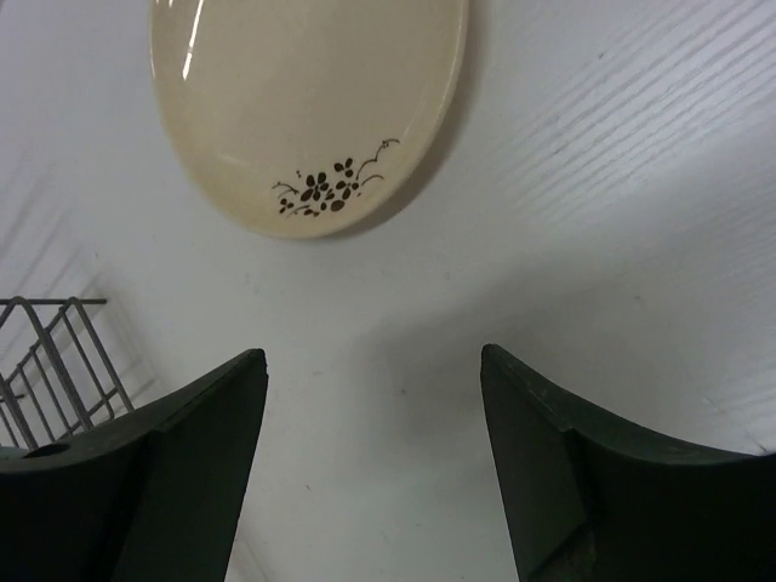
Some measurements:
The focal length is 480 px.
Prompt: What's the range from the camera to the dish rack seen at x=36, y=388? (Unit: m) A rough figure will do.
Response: 0.38 metres

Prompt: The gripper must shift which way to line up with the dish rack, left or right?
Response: left

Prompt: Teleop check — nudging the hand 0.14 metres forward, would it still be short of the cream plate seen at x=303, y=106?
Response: no

